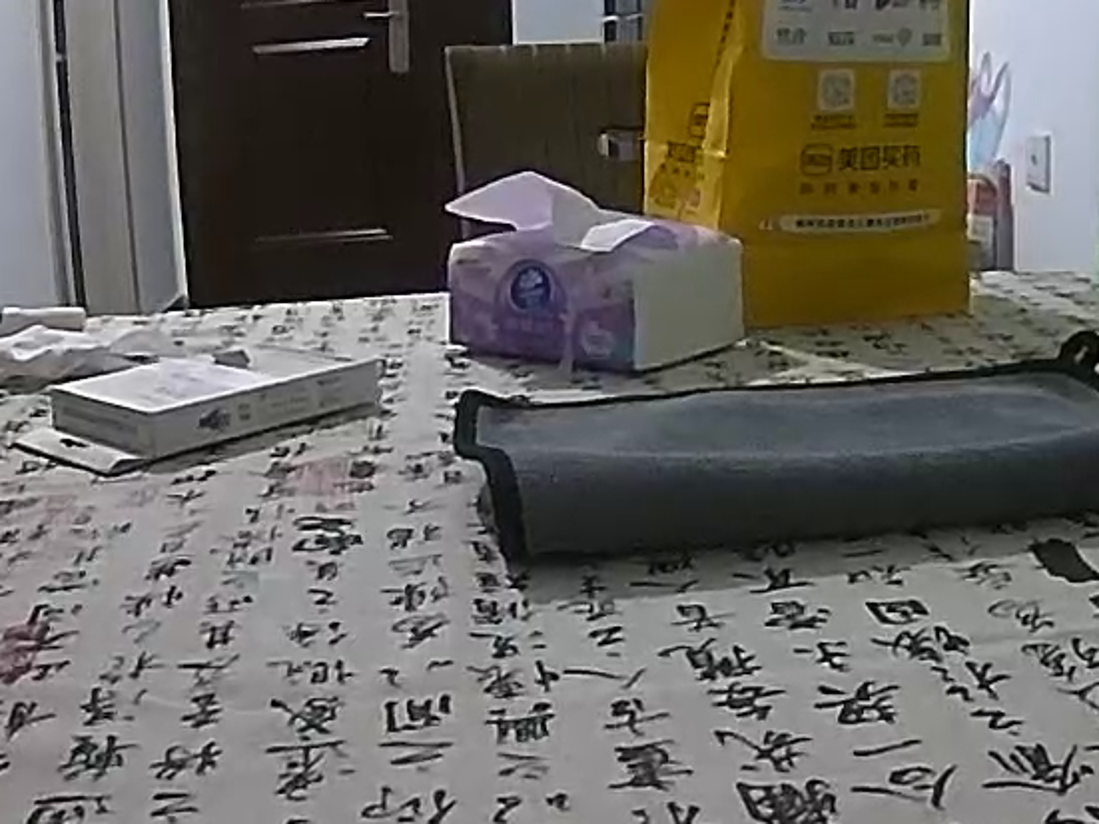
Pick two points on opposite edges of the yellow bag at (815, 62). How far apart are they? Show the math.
Physical size ~ 19.2 cm
Edges: (648, 60), (966, 64)
Size in the image = sqrt((966 - 648)**2 + (64 - 60)**2) = 318 px
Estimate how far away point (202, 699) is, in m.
0.397
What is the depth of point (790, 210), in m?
0.833
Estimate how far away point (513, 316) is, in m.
0.791
